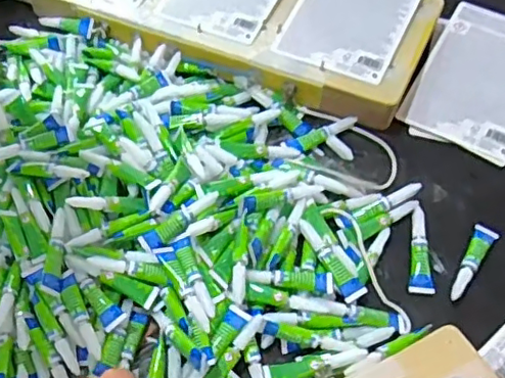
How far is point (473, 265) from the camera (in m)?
0.519
